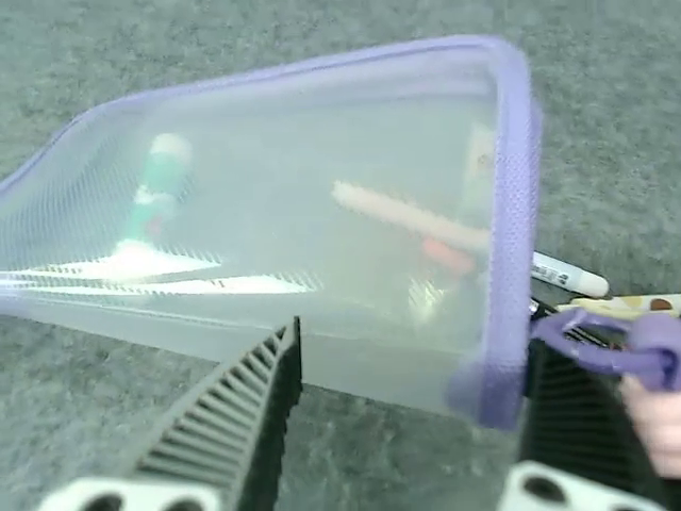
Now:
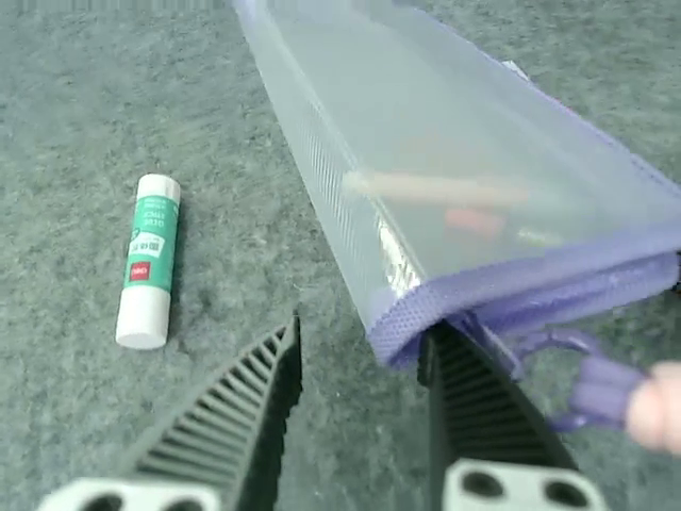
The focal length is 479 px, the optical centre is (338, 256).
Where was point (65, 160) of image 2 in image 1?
[63, 91]
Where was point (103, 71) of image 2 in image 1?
[121, 14]
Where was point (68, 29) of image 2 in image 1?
out of view
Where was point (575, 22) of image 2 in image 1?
[566, 109]
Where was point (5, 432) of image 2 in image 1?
out of view
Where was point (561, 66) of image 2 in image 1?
[546, 144]
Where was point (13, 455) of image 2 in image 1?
out of view
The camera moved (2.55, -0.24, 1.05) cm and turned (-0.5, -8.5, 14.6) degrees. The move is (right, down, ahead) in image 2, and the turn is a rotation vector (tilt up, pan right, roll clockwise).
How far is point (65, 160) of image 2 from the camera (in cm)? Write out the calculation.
Match in image 1: (63, 91)
Lens distortion: small
Without the rotation = (63, 91) rotated by (0.5, 8.5, -14.6) degrees = (120, 160)
Parallax in x = 120 - 65 = 55 px
Pixels from centre = 120 - 338 = -218 px
Depth = (focal length * move right - pixels from centre * move ahead) / parallax = (479 * 2.55 - (-218) * 1.05) / 55 = (1221.45 - (-228.9)) / 55 = 1450.35 / 55 = 26.4 cm
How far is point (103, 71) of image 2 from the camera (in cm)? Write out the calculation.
Match in image 1: (121, 14)
Lens distortion: small
Without the rotation = (121, 14) rotated by (0.5, 8.5, -14.6) degrees = (150, 74)
Parallax in x = 150 - 103 = 47 px
Pixels from centre = 150 - 338 = -188 px
Depth = (focal length * move right - pixels from centre * move ahead) / parallax = (479 * 2.55 - (-188) * 1.05) / 47 = (1221.45 - (-197.4)) / 47 = 1418.85 / 47 = 30.2 cm
